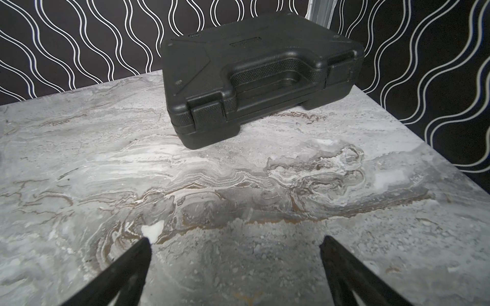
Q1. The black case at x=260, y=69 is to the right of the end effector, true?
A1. Yes.

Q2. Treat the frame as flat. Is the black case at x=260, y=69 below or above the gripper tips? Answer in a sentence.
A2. The black case at x=260, y=69 appears above the gripper tips in the frame.

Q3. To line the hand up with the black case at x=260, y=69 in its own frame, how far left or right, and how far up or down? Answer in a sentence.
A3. The gripper should go 26 mm to the right and 77 mm up.

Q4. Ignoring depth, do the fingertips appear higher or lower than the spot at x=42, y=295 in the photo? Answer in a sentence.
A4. In the photo, the fingertips appear higher than the spot at x=42, y=295.

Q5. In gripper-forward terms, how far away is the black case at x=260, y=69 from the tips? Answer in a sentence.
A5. The forward offset of the black case at x=260, y=69 from the gripper's fingertips along the gripper's pointing direction is 170 mm.

